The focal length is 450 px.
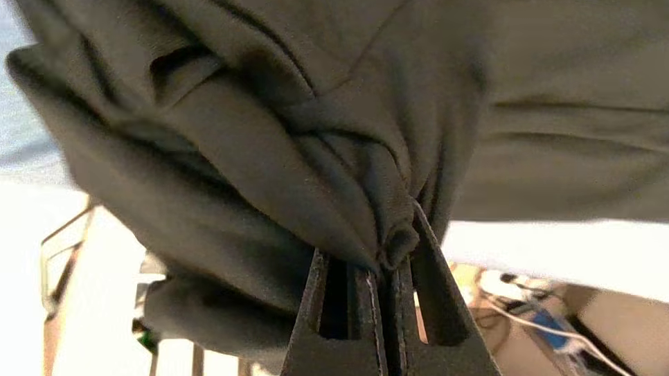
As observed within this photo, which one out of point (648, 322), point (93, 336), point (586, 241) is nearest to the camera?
point (586, 241)

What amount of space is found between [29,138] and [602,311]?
152.8cm

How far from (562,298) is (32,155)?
1.593 m

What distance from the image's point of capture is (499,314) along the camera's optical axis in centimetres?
140.6

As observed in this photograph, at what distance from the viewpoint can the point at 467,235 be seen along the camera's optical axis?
1.388 ft

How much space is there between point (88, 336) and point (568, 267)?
2.411ft

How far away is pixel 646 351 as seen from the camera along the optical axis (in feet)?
3.868

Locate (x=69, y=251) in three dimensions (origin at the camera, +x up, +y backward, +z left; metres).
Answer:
(-0.095, -0.659, 0.396)

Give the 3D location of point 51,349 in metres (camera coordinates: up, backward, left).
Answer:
(-0.270, -0.723, 0.474)

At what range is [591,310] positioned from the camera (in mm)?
1367

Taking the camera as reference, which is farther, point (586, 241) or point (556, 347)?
point (556, 347)

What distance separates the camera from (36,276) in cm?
67.7

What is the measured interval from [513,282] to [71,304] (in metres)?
1.182

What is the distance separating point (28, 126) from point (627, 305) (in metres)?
1.489

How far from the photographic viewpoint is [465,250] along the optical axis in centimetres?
43.4

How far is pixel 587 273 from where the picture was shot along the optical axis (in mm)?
525

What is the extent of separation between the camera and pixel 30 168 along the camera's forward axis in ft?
0.873

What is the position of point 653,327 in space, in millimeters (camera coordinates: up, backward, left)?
(-383, -1180, -876)

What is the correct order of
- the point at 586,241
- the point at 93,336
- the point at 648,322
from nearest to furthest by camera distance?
1. the point at 586,241
2. the point at 93,336
3. the point at 648,322

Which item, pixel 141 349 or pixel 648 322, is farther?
pixel 648 322

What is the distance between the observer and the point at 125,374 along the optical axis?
2.563ft

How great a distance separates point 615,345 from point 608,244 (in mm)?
1015
